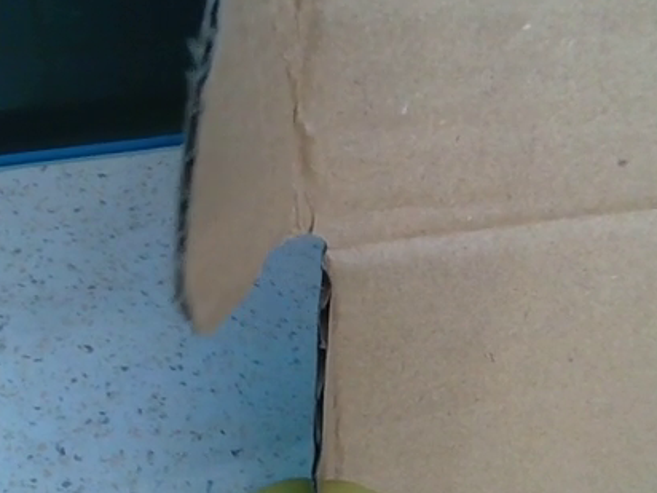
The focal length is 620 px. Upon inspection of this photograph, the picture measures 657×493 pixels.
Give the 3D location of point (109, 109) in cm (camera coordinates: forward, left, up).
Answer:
(32.8, 11.6, 7.2)

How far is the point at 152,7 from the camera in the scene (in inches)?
11.32

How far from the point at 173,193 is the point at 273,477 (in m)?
0.15

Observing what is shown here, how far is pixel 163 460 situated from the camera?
10.02 inches

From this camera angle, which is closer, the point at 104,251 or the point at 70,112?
the point at 104,251

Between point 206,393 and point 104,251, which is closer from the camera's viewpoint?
point 206,393

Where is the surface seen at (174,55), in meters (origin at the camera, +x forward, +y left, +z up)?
(0.315, 0.077, 0.095)

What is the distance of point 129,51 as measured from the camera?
0.30 m

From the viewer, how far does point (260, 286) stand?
30.7 cm

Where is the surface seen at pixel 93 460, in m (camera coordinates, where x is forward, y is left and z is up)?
(0.248, 0.098, -0.089)

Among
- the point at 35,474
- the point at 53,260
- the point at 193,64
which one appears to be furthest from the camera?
the point at 193,64

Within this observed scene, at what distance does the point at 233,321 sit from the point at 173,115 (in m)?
0.13

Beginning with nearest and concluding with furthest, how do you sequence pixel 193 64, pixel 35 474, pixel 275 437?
pixel 35 474 → pixel 275 437 → pixel 193 64

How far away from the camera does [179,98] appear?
0.34m

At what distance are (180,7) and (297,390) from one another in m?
0.18

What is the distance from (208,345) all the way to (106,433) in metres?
0.06

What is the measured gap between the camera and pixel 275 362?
288mm

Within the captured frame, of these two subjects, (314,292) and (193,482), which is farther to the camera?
(314,292)

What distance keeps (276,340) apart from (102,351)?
79mm

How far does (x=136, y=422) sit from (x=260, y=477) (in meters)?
0.06

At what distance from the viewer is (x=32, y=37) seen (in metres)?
0.28

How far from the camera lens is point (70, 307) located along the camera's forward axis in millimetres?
280

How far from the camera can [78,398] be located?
0.854 feet
